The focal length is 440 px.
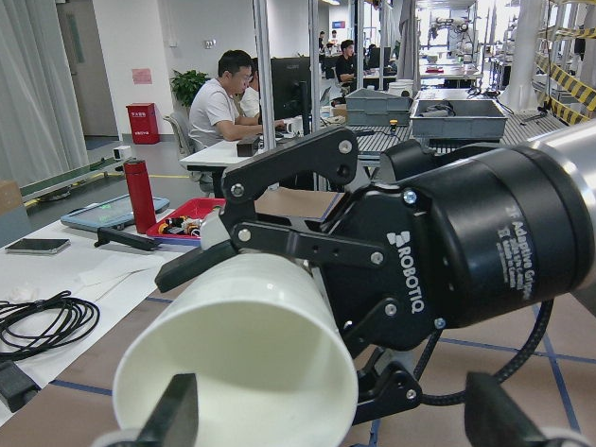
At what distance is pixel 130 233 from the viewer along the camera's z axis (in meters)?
1.270

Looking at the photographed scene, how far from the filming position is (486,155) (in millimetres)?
199

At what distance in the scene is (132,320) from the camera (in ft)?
2.606

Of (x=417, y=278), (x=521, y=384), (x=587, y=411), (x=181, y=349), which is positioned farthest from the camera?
(x=521, y=384)

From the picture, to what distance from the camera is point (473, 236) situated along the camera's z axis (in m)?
0.174

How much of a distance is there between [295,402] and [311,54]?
6.213ft

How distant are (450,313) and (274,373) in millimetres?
84

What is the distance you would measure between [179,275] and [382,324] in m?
0.093

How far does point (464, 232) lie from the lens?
6.89 inches

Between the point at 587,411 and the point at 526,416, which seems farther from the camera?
the point at 587,411

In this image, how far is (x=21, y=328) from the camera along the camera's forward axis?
0.906m

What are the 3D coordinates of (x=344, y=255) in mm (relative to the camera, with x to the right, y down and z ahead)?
(20, 14, 186)

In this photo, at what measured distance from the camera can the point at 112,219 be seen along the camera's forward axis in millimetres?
1385

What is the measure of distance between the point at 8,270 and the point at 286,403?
122.1 centimetres

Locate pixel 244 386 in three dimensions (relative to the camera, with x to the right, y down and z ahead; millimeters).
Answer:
(-25, 75, 202)

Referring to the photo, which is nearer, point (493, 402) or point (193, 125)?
point (493, 402)

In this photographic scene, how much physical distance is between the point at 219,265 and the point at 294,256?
31 millimetres

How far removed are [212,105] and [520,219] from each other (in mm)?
2600

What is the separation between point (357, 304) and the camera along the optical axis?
0.198m

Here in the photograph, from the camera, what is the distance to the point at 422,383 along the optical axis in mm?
622

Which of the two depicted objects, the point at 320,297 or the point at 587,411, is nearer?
the point at 320,297

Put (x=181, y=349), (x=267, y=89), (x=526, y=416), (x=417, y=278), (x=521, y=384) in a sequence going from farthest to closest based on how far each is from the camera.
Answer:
1. (x=267, y=89)
2. (x=521, y=384)
3. (x=417, y=278)
4. (x=181, y=349)
5. (x=526, y=416)

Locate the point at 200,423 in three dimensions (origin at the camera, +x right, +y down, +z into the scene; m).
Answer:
(-0.043, 0.088, 0.192)
